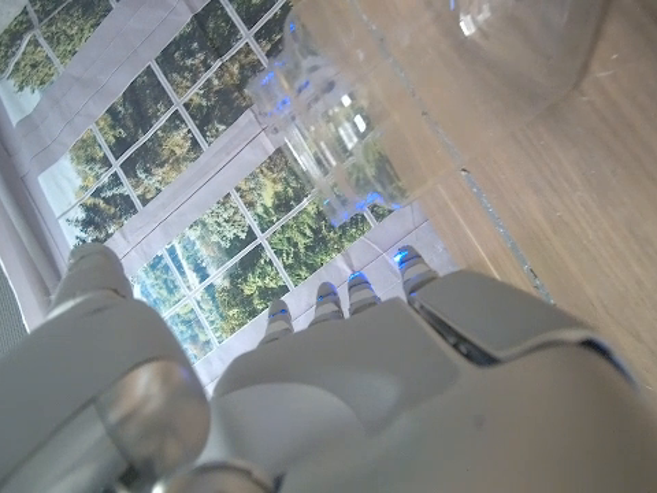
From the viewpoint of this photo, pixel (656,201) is 0.153 m away.
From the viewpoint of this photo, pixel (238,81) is 0.621 m away.
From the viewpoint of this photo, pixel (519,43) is 0.171 m away.
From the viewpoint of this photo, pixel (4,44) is 0.719 m away.
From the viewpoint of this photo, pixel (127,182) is 0.652 m away.
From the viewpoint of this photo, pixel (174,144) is 0.639 m away.
